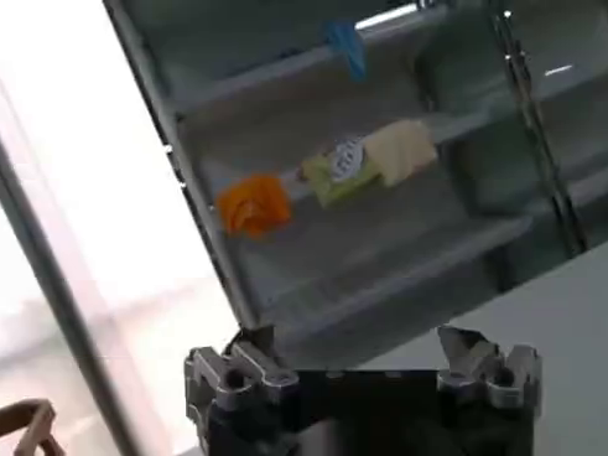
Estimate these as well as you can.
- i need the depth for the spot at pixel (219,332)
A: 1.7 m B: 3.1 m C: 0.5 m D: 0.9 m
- A
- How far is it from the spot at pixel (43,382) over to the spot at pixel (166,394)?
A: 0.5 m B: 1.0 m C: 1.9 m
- A
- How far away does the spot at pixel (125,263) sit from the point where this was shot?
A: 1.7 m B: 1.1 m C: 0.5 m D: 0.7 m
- A
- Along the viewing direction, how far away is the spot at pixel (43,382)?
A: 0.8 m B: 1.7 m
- B
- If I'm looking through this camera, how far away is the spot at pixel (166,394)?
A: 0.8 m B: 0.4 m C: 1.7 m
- C
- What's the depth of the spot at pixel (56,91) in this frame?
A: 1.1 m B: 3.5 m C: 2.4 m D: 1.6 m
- D
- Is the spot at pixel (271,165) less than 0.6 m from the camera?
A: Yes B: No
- B
